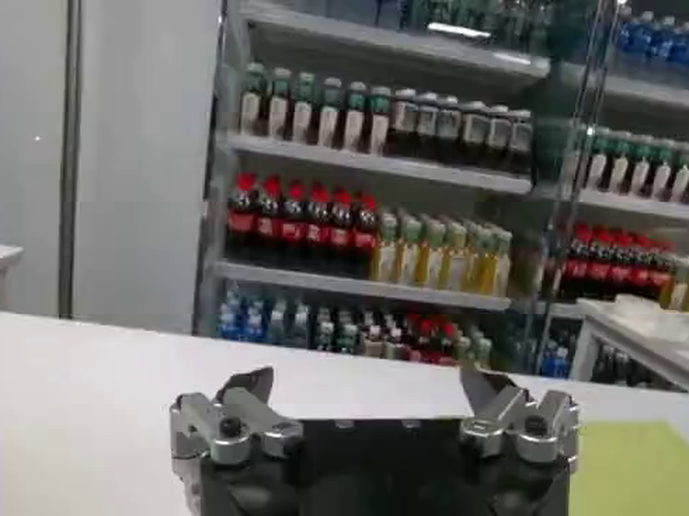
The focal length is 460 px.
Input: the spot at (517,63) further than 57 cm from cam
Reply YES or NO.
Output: YES
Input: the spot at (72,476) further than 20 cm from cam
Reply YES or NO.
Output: YES
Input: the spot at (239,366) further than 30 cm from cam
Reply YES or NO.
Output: YES
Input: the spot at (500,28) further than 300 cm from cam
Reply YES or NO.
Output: NO
